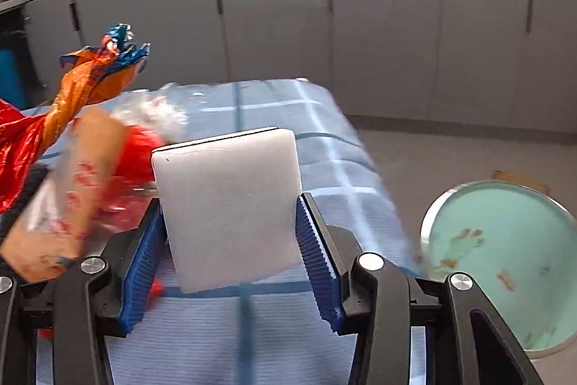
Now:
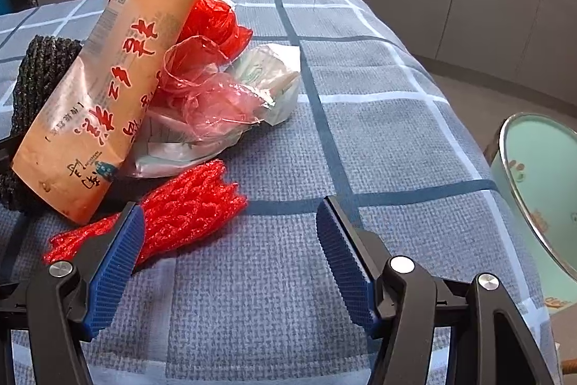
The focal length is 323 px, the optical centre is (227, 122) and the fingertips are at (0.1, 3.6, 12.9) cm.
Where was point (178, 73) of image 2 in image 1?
[113, 198]
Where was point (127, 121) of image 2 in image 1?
[78, 229]
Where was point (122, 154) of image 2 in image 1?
[76, 251]
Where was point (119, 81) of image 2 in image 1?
[73, 202]
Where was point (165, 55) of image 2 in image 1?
[103, 186]
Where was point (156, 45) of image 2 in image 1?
[96, 179]
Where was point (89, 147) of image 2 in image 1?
[54, 245]
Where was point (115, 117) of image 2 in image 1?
[72, 226]
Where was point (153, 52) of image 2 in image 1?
[94, 184]
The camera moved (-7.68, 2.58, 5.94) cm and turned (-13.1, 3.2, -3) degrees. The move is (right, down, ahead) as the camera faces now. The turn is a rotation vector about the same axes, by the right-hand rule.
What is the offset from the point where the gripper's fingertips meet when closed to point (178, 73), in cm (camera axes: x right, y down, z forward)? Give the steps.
Same point in image 1: (113, 198)
Lens distortion: too large to triangulate
Estimated depth: about 17.9 cm
Right of the camera = (x - centre x) * depth / focal length = (178 - 227) * 17.9 / 323 = -2.7 cm
Down from the camera = (y - centre y) * depth / focal length = (73 - 122) * 17.9 / 323 = -2.7 cm
Offset = (right, down, depth) - fingertips = (-2.7, -2.7, 17.9) - (0.1, 3.6, 12.9) = (-2.8, -6.3, 5.0) cm
Between the fingers? no
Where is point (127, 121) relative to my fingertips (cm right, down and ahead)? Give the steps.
Same point in image 1: (78, 229)
Lens distortion: too large to triangulate
Estimated depth: about 16.6 cm
Right of the camera: about -5.3 cm
Down from the camera: about 0.0 cm
Offset = (right, down, depth) - fingertips = (-5.3, 0.0, 16.6) - (0.1, 3.6, 12.9) = (-5.4, -3.6, 3.7) cm
Between the fingers? no
